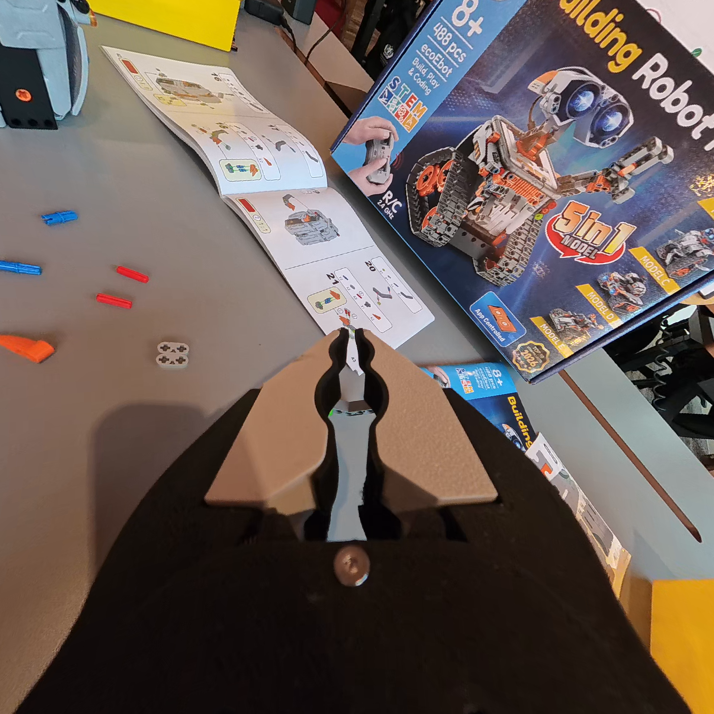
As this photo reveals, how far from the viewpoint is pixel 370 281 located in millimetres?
287

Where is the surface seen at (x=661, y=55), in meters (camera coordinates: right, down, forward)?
(0.215, -0.213, 0.212)

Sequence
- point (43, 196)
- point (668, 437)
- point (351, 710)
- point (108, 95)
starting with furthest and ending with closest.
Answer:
1. point (668, 437)
2. point (108, 95)
3. point (43, 196)
4. point (351, 710)

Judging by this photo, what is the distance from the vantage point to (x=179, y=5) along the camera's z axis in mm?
304

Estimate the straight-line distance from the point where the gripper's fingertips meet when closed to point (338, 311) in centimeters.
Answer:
10.1

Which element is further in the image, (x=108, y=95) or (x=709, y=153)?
(x=108, y=95)

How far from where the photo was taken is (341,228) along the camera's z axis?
296mm

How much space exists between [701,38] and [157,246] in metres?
0.47

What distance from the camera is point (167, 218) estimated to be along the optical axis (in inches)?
8.49

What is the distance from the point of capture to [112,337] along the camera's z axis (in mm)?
164

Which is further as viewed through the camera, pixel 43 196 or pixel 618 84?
pixel 618 84

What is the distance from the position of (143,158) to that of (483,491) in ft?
1.02

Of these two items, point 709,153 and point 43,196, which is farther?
point 709,153

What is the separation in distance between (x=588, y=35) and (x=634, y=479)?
16.87 inches

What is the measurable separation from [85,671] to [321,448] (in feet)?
0.16

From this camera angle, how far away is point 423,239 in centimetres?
30.1

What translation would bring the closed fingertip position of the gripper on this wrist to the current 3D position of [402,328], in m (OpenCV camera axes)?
(0.044, -0.013, 0.124)

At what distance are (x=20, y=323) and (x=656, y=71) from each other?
429 mm

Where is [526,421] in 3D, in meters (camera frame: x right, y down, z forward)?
(0.168, 0.064, 0.297)

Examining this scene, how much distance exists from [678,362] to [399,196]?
6.301ft

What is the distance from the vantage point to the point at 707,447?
7.890 ft

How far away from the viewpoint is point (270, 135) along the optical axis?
289 mm

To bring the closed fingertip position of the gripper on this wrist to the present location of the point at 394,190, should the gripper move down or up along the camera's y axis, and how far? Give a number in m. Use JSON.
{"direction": "up", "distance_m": 0.154}

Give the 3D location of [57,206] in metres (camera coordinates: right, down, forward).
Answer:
(-0.183, -0.092, 0.183)

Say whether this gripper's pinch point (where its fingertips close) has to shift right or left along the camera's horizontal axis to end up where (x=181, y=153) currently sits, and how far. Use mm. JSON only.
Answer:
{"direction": "left", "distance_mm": 145}

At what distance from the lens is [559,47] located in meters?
0.23

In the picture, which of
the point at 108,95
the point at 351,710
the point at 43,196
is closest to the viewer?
the point at 351,710
